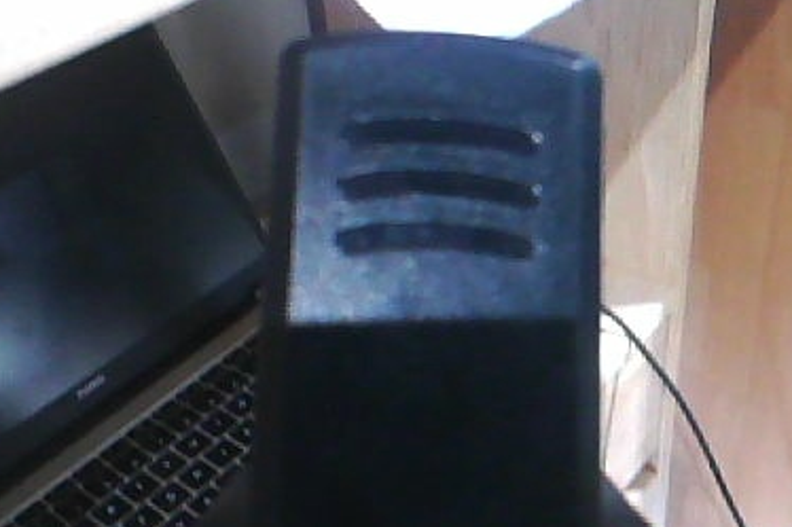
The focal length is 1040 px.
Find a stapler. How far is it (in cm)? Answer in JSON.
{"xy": [433, 235], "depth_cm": 9.6}
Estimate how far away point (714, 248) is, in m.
0.855
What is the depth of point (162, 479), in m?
0.575
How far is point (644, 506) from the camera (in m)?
0.766
